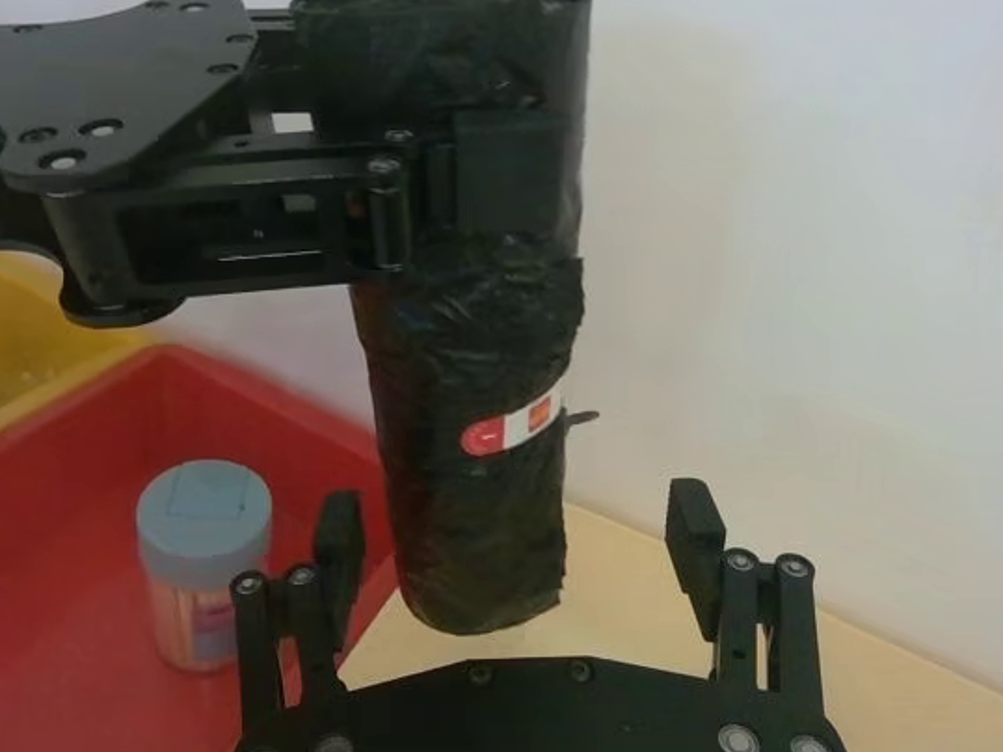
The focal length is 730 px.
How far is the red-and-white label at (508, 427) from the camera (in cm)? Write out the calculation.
Physical size ≈ 2.2 cm
Opposite edges: (465, 449), (560, 402)
Size in pixels = √((560 - 465)² + (449 - 402)²) = 106 px
Distance = focal length × physical size / size in pixels = 730 × 2.2 / 106 = 15.2 cm
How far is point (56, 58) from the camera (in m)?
0.139
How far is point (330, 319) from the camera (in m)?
0.352
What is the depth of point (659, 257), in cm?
27.1
